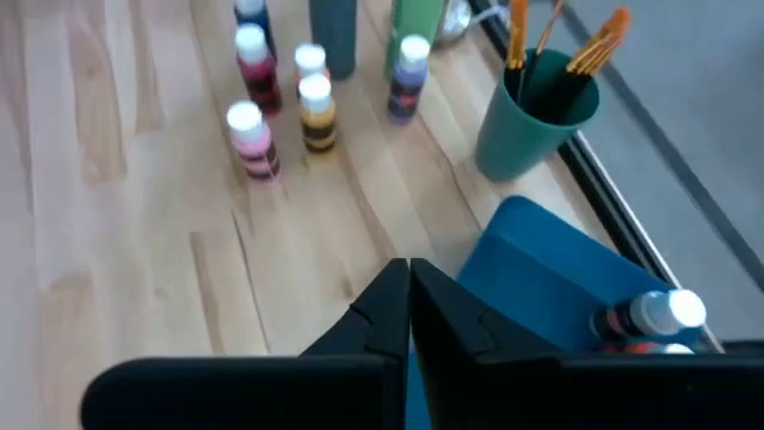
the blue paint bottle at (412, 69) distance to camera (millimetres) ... 364
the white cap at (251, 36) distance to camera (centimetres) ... 34.4
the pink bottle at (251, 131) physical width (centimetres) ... 3.1
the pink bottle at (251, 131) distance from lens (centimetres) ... 31.2
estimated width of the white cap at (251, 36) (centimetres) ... 2.6
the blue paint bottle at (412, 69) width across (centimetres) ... 3.0
